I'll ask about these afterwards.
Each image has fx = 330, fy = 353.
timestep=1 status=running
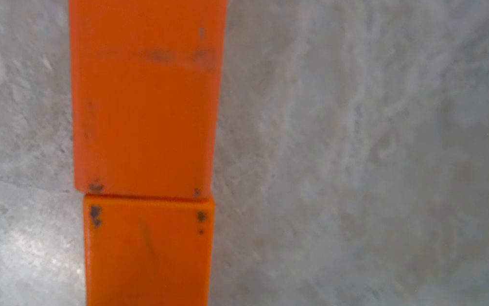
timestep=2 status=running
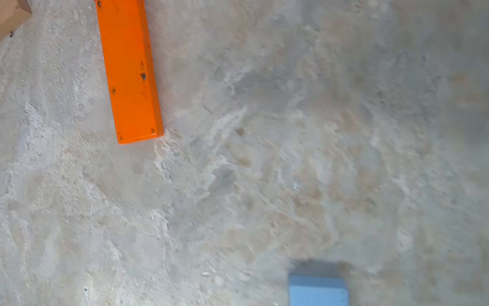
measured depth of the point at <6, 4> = 20.2 cm
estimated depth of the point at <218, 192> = 21.0 cm
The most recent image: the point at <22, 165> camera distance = 21.9 cm
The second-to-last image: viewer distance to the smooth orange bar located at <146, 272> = 7.0 cm
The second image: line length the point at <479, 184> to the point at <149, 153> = 17.5 cm
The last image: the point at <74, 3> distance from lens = 21.2 cm
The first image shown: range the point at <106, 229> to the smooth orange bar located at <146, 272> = 1.3 cm
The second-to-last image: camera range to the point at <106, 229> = 6.6 cm
